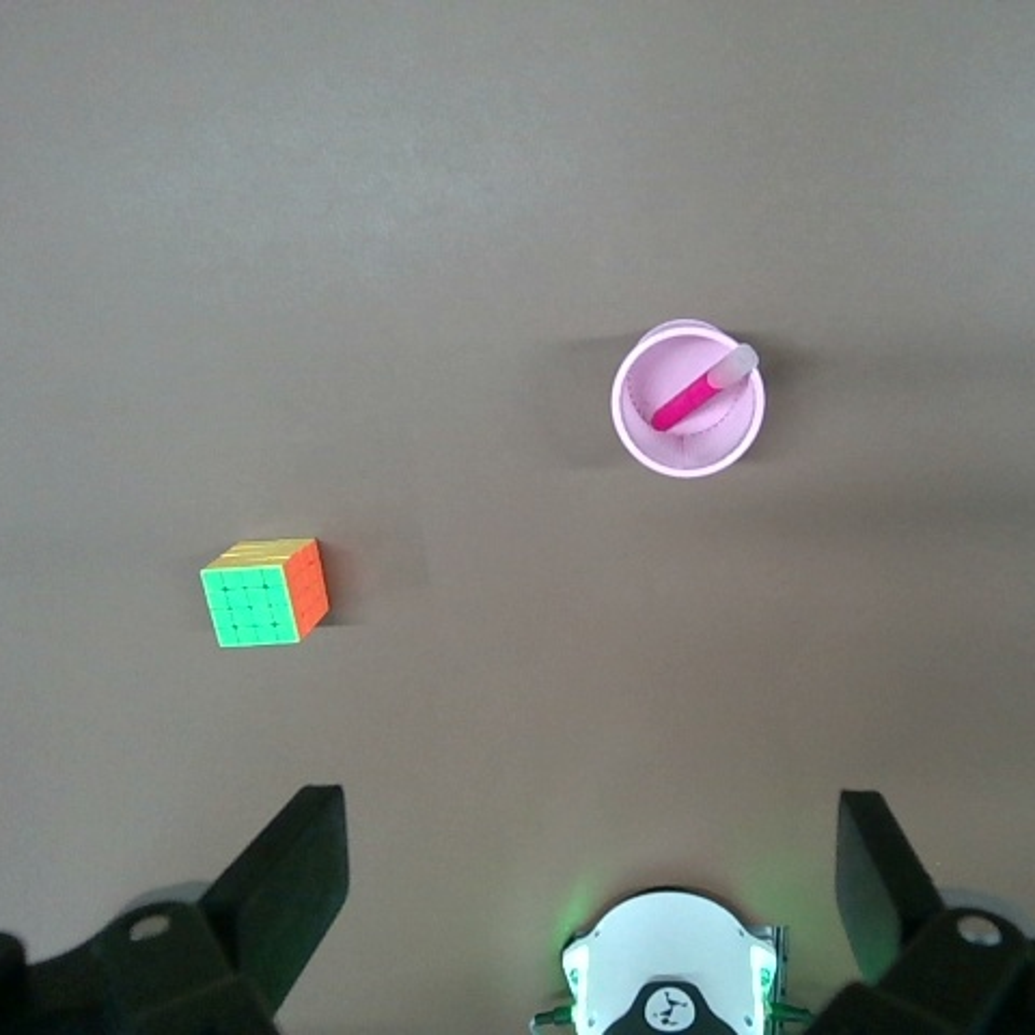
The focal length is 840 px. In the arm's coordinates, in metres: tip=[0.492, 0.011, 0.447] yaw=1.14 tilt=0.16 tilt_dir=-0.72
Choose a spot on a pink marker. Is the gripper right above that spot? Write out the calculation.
Pink marker: at (699, 393)
Where the gripper would land: (658, 460)
Offset right in the image ≈ 0.028 m
Offset up in the image ≈ 0.054 m
Image right, in the arm's axes = (cos(yaw), sin(yaw)) = (cos(1.14), sin(1.14)) = (0.418, 0.909)
Image up, in the arm's axes = (-sin(yaw), cos(yaw)) = (-0.909, 0.418)
Move = offset right × image right + offset up × image up = 0.028 × (0.418, 0.909) + 0.054 × (-0.909, 0.418) = (-0.037, 0.048) m
New position = tip + move = (0.492, 0.011) + (-0.037, 0.048) = (0.455, 0.059) m
Distance to move = √((-0.037)² + 0.048²) = 0.061 m
Lined up (within 0.02 m)? 0.061 ≥ 0.02, so no
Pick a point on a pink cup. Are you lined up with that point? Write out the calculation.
Pink cup: at (622, 410)
Where the gripper would land: (658, 460)
Offset right in the image ≈ -0.018 m
Offset up in the image ≈ 0.047 m
Image right, in the arm's axes = (cos(yaw), sin(yaw)) = (cos(1.14), sin(1.14)) = (0.418, 0.909)
Image up, in the arm's axes = (-sin(yaw), cos(yaw)) = (-0.909, 0.418)
Move = offset right × image right + offset up × image up = -0.018 × (0.418, 0.909) + 0.047 × (-0.909, 0.418) = (-0.050, 0.003) m
New position = tip + move = (0.492, 0.011) + (-0.050, 0.003) = (0.442, 0.014) m
Distance to move = √((-0.050)² + 0.003²) = 0.050 m
Lined up (within 0.02 m)? 0.050 ≥ 0.02, so no
